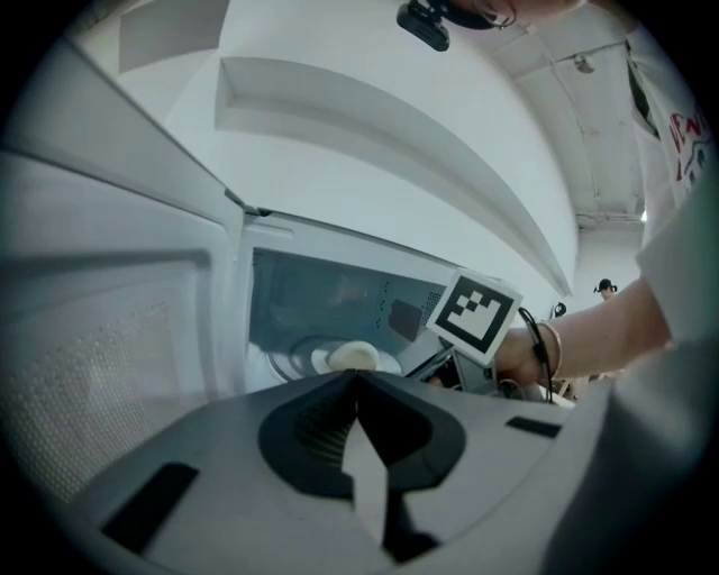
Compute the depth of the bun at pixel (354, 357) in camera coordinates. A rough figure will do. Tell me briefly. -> 244 mm or so.
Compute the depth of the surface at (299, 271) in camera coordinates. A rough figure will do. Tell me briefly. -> 387 mm or so.
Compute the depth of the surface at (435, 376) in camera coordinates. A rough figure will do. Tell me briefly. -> 155 mm or so.
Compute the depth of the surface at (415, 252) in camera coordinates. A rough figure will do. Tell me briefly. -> 186 mm or so.
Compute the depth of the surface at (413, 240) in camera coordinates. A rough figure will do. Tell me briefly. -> 570 mm or so.
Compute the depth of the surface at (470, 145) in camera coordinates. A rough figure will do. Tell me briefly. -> 416 mm or so.
